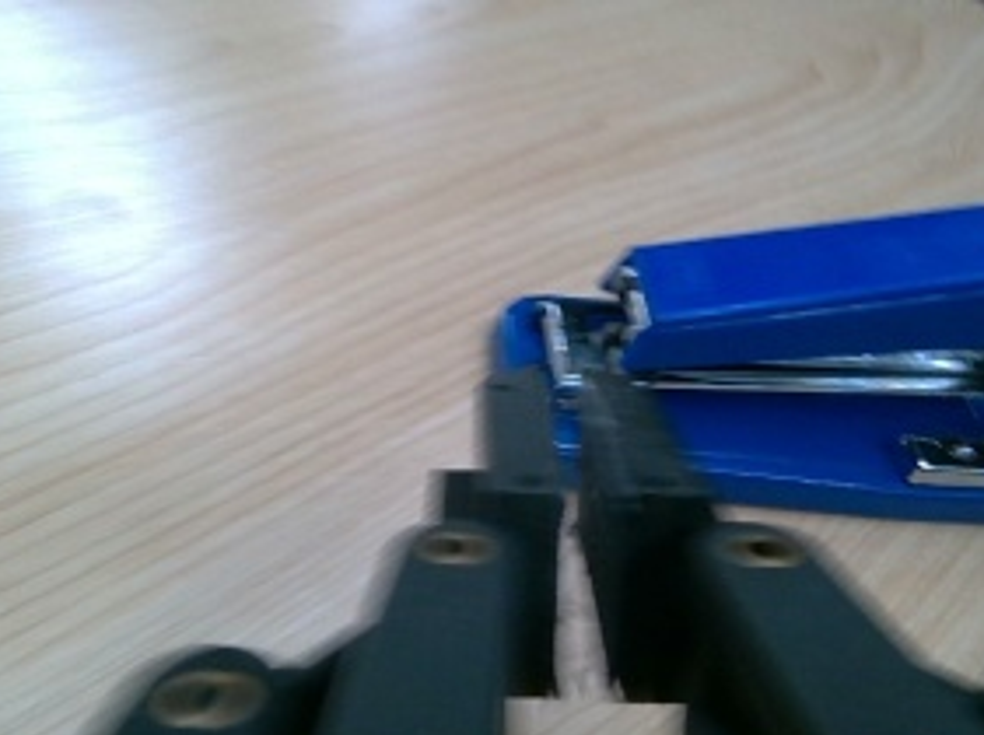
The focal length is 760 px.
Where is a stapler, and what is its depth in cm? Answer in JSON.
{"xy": [842, 348], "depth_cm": 14.8}
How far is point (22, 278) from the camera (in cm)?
17.0
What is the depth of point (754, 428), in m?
0.16
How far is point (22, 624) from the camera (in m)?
0.12
